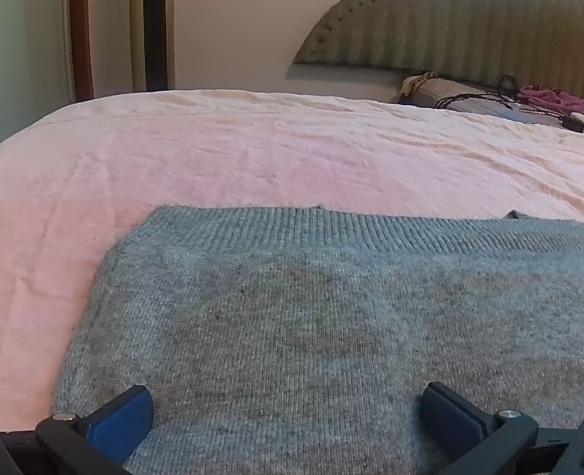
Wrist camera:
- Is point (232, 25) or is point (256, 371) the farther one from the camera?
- point (232, 25)
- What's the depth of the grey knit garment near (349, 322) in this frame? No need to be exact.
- 15 cm
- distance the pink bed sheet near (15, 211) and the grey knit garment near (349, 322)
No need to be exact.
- 26 cm
